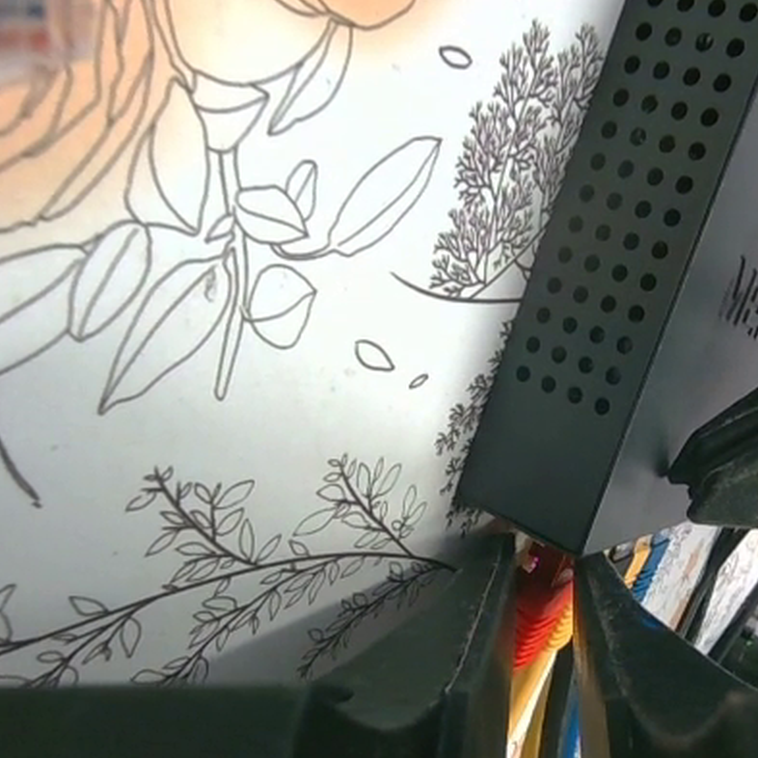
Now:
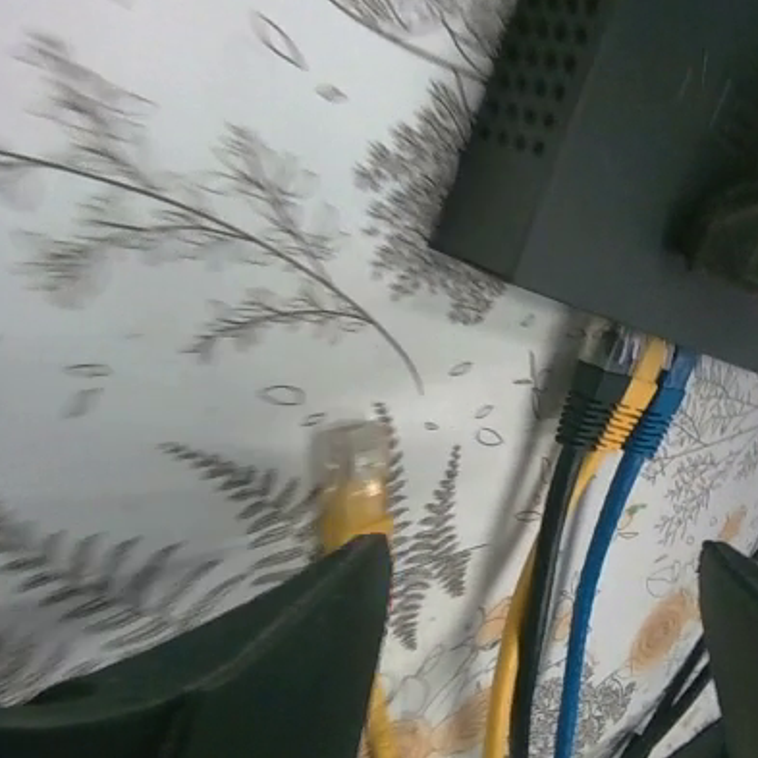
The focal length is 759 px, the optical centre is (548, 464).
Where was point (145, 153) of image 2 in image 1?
[251, 532]
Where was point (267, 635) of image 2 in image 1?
on the gripper
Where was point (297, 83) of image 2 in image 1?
[391, 388]
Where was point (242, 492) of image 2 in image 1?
out of view
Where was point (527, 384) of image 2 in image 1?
hidden
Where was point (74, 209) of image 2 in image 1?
[191, 621]
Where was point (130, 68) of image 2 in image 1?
[238, 458]
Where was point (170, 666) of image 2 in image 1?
on the gripper
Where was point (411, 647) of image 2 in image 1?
out of view
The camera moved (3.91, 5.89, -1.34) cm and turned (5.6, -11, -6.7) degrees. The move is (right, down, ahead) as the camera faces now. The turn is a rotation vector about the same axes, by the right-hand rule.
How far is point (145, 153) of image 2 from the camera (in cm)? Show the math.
Match in image 1: (251, 532)
Lens distortion: small
Without the rotation = (251, 532) rotated by (-5.6, 11, 6.7) degrees = (397, 576)
Disparity in y = 576 − 153 = 423 px
Pixels from centre = 576 − 464 = 112 px
Depth = (focal length × move down − pixels from centre × move ahead) / disparity = (759 × 5.89 − 112 × (-1.34)) / 423 = (4470.51 − (-150.08)) / 423 = 4620.59 / 423 = 10.9 cm
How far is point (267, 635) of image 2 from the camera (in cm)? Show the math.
Match in image 1: it moves with the camera, so can't triangulate
Depth ≈ 9.2 cm
